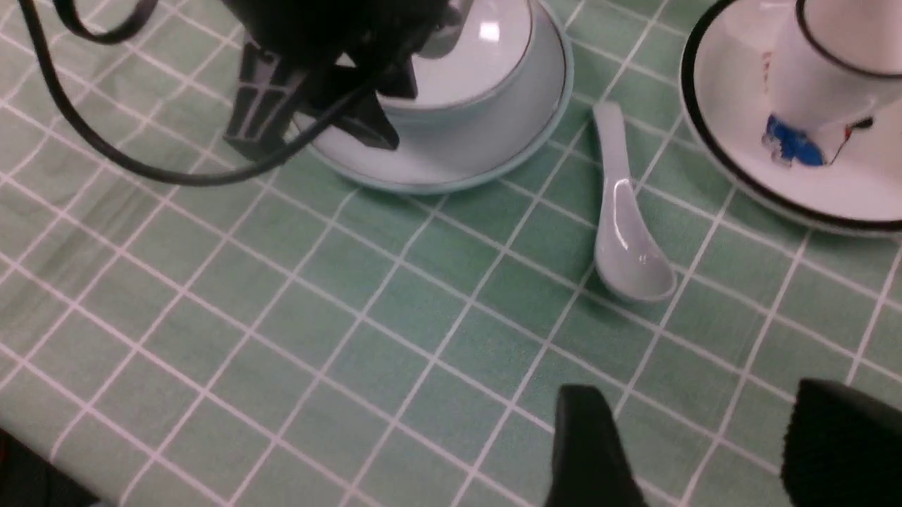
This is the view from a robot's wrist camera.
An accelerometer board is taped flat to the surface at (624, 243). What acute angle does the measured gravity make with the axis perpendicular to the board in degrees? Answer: ~5°
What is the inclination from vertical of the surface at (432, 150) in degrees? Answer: ~83°
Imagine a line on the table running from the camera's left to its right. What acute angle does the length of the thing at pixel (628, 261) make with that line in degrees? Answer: ~82°
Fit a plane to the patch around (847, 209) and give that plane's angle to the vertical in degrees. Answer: ~58°
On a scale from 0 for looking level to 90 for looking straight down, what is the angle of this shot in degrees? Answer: ~67°
